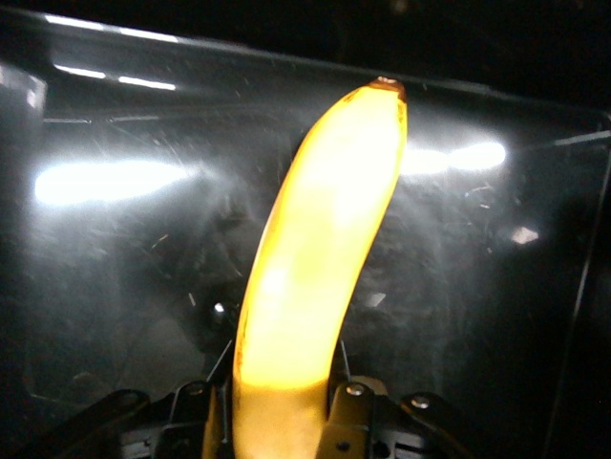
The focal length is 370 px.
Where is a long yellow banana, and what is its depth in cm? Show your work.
Position in the image: (336, 191)
Endpoints: (258, 252), (355, 281)
Size in pixels = √((355 - 258)² + (281 - 252)²) = 101 px
Real size ≈ 3.2 cm
Depth = focal length · real size / size in pixels = 370 · 3.2 / 101 = 11.7 cm
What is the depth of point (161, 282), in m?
0.15
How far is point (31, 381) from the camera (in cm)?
15.8
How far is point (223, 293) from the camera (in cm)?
15.6
